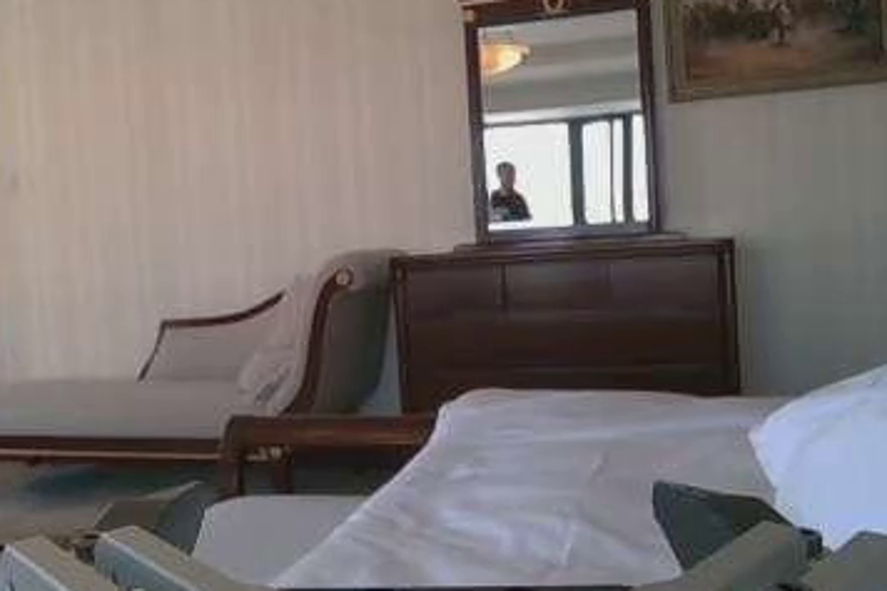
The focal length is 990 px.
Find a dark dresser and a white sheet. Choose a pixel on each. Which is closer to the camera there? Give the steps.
Dark dresser: pixel (599, 312), depth: about 330.4 cm
White sheet: pixel (526, 490), depth: about 122.2 cm
Depths: 122.2 < 330.4
Answer: white sheet
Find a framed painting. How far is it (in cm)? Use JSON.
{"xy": [786, 3], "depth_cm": 351.4}
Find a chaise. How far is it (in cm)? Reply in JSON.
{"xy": [305, 352], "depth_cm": 335.9}
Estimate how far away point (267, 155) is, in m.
4.148
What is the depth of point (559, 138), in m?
3.752
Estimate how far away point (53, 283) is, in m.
4.477
